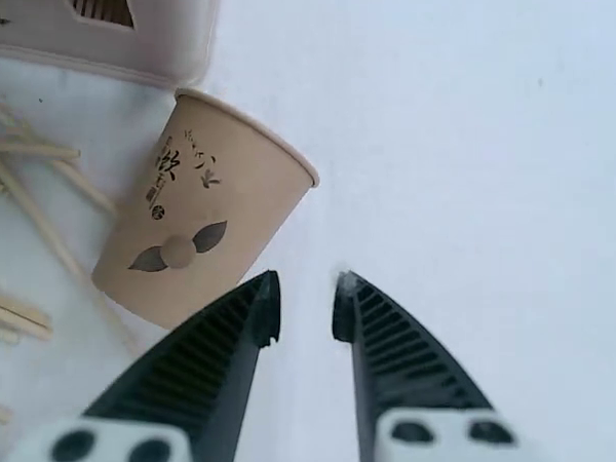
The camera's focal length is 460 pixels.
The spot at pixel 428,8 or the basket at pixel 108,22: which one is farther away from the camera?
the spot at pixel 428,8
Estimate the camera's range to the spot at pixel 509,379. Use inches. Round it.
11 in
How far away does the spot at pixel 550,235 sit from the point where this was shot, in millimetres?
280 mm
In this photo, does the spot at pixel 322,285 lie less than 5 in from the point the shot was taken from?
no
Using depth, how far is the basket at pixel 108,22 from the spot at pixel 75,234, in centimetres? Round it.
10 cm
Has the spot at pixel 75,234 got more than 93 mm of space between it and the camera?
yes
